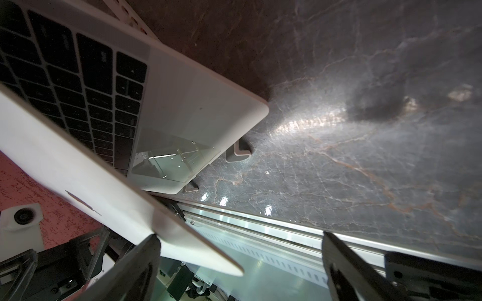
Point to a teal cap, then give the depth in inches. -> No teal cap in view, so I can't say.
